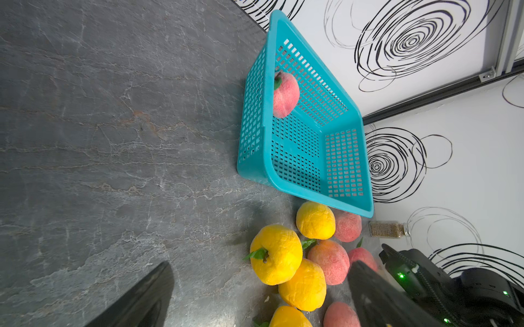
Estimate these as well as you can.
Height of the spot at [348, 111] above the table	3.5 in
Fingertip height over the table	6.4 in
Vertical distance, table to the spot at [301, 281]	2.1 in
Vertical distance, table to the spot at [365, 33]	5.9 in
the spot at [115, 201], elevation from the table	0.0 in
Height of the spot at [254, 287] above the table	0.0 in
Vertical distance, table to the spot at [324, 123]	1.0 in
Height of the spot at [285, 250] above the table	2.8 in
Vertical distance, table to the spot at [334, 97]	3.3 in
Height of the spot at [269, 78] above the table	4.1 in
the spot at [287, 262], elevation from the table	2.8 in
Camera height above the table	9.4 in
